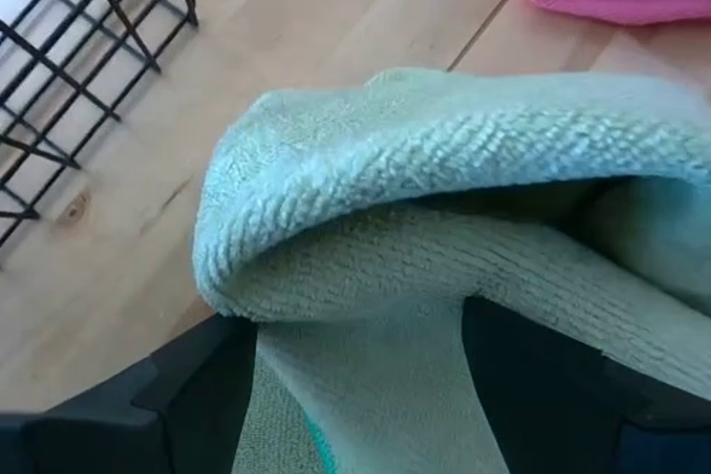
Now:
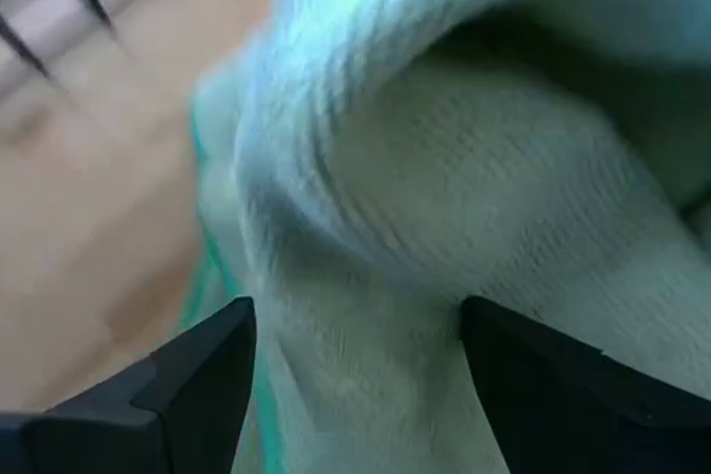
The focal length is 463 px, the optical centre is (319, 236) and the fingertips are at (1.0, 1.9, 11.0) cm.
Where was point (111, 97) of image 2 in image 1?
[131, 174]
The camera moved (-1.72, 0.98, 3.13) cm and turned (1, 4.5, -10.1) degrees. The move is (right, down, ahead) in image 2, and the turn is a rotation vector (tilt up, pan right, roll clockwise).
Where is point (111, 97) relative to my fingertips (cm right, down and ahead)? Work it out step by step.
In image 1: (131, 174)
Lens distortion: small
With the camera's turn undone = (131, 174) rotated by (-1, -4.5, 10.1) degrees = (102, 144)
Shift in y = 144 - 97 = 47 px
Pixels from centre = 144 - 236 = -92 px
Depth = (focal length · move down - pixels from centre · move ahead) / shift = (463 · 0.98 - (-92) · 3.13) / 47 = (453.74 - (-287.96)) / 47 = 741.7 / 47 = 15.8 cm
Right of the camera = (x - centre x) · depth / focal length = (111 - 319) · 15.8 / 463 = -7.1 cm
Down from the camera = (y - centre y) · depth / focal length = (97 - 236) · 15.8 / 463 = -4.7 cm
From the fingertips = (right, down, depth) - fingertips = (-7.1, -4.7, 15.8) - (1.0, 1.9, 11.0) = (-8.1, -6.6, 4.8) cm
If I closed now, would that point be between the fingertips? no
